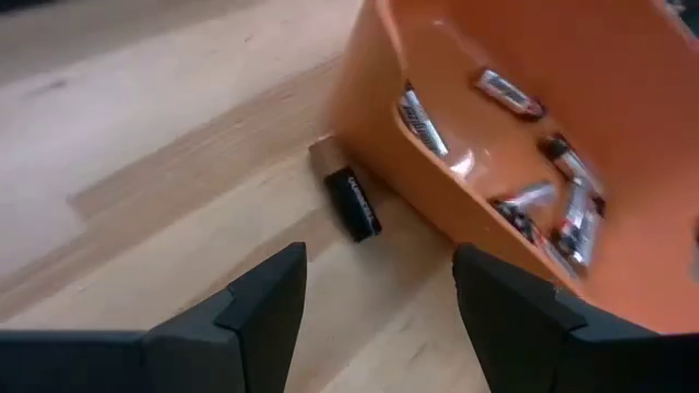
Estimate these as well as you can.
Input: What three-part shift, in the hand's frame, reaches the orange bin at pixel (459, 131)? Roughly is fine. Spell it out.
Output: Right by fifty-two millimetres, up by twenty-two millimetres, forward by one hundred eleven millimetres
